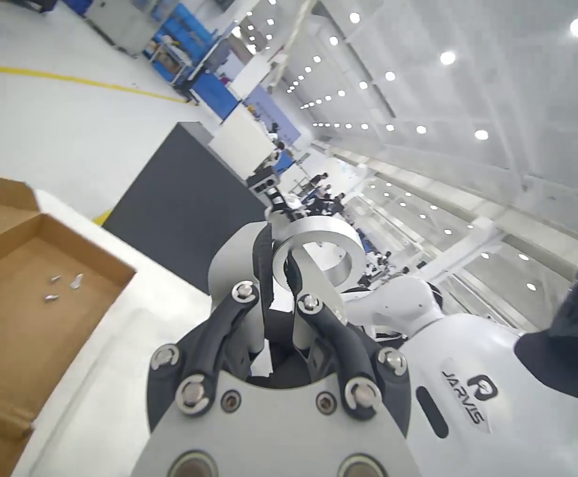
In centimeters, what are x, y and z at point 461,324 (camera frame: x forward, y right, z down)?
(38.7, 30.2, 14.9)

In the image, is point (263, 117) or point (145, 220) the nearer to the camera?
point (145, 220)

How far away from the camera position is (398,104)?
18.521 ft

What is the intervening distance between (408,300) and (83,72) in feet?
13.95

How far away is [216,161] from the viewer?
1096 mm

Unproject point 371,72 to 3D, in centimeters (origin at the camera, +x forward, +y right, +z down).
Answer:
(549.6, 201.0, -403.0)

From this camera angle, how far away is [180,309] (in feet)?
1.96

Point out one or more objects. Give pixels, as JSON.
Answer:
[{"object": "silver metal ring", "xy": [324, 257]}]

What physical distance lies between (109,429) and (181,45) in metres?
6.58

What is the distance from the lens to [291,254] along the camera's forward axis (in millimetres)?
122

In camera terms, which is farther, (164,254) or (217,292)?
(164,254)

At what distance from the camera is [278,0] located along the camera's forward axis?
17.599 feet

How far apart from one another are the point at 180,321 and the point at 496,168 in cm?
627.1

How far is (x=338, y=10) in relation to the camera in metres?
4.78

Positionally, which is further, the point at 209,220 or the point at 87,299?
the point at 209,220

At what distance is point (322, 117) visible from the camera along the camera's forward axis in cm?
707.5

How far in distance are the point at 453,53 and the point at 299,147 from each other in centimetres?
427.4

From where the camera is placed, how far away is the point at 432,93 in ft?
14.88
